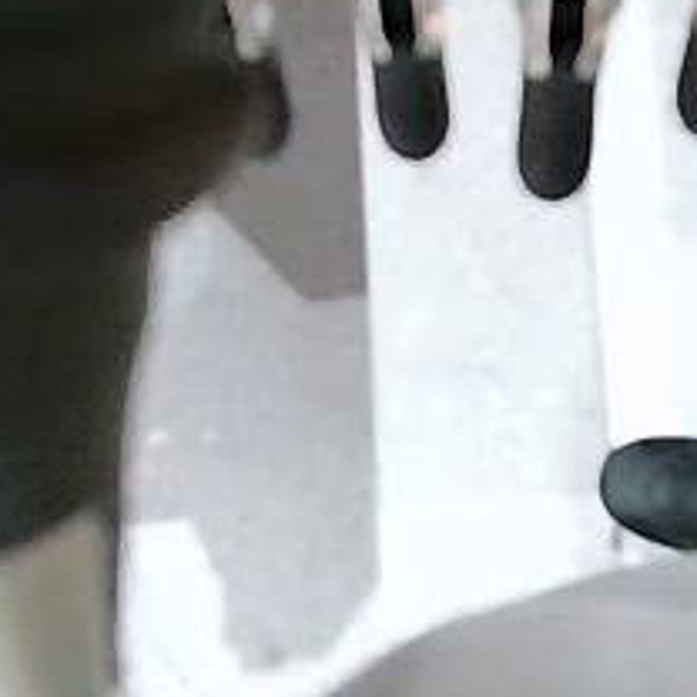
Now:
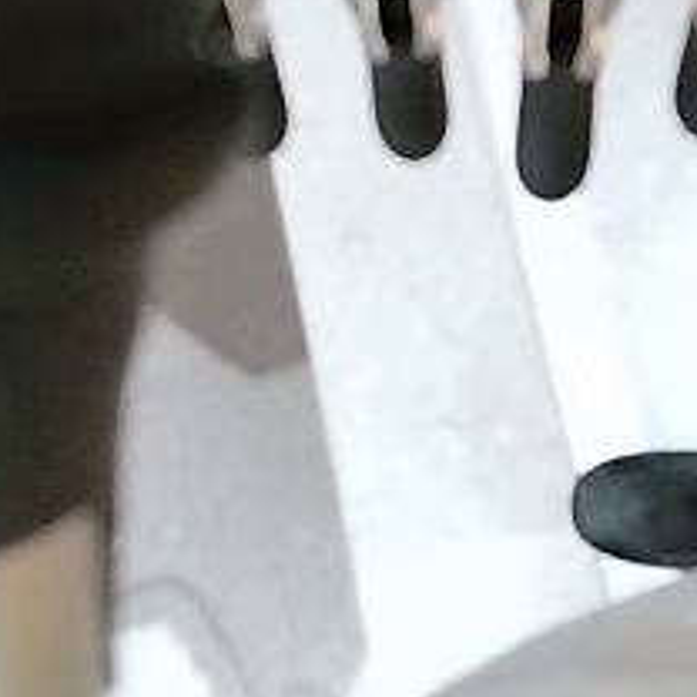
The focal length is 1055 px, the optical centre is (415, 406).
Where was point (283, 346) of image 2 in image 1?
[343, 276]
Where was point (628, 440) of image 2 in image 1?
[665, 422]
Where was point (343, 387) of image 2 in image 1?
[395, 325]
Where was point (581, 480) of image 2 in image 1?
[612, 454]
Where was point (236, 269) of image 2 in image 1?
[309, 193]
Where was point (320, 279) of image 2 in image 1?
[389, 216]
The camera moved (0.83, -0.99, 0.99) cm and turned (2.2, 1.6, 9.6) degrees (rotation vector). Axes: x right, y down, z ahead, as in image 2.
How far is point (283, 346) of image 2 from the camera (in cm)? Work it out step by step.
Same point in image 1: (343, 276)
Lens distortion: small
With the camera's turn undone = (343, 276) rotated by (-2.2, -1.6, -9.6) degrees = (297, 333)
Disparity in x = 297 - 283 = 14 px
Pixels from centre = 297 - 415 = -118 px
Depth = (focal length * move right - pixels from centre * move ahead) / disparity = (1055 * 0.83 - (-118) * 0.99) / 14 = (875.65 - (-116.82)) / 14 = 992.47 / 14 = 70.9 cm
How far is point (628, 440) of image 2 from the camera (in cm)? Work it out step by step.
Same point in image 1: (665, 422)
Lens distortion: small
With the camera's turn undone = (665, 422) rotated by (-2.2, -1.6, -9.6) degrees = (637, 423)
Disparity in y = 423 - 440 = -17 px
Pixels from centre = 423 - 406 = 17 px
Depth = (focal length * move down - pixels from centre * move ahead) / disparity = (1055 * (-0.99) - 17 * 0.99) / (-17) = (-1044.45 - 16.83) / (-17) = -1061.28 / (-17) = 62.4 cm
